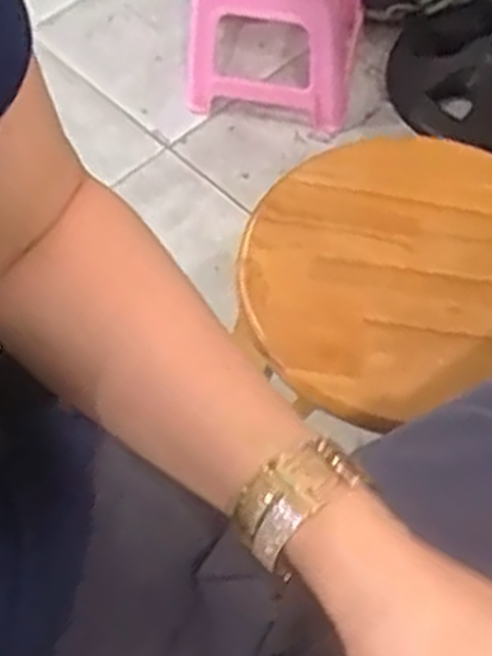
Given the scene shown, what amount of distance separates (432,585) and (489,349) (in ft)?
1.423

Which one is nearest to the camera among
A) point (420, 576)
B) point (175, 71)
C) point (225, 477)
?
point (420, 576)

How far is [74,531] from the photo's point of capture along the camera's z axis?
437 millimetres

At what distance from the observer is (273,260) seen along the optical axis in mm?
758

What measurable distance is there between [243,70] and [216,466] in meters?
1.564

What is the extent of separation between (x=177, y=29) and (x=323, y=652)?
1.460 meters

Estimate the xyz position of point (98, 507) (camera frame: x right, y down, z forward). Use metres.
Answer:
(-0.070, 0.085, 0.452)

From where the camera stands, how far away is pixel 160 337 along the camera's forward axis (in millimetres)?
357

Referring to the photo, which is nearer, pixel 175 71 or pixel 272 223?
pixel 272 223

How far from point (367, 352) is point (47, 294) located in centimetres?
39.7

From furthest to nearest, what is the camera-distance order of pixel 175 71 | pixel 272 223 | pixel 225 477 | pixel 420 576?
1. pixel 175 71
2. pixel 272 223
3. pixel 225 477
4. pixel 420 576

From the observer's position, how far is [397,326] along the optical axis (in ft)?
2.425

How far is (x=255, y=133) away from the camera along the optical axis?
5.328ft

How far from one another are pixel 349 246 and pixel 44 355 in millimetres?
422

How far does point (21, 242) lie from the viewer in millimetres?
372

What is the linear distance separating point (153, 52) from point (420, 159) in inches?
38.14

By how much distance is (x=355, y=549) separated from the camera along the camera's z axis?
12.33 inches

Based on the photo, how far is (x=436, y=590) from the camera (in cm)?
30.6

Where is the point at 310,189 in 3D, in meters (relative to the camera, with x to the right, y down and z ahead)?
(0.054, -0.115, 0.814)

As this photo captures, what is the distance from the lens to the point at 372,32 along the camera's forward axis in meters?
1.739

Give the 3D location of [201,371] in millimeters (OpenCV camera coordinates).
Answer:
(-16, 16, 351)

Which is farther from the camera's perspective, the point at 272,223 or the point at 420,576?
the point at 272,223

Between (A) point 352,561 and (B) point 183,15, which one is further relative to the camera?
(B) point 183,15
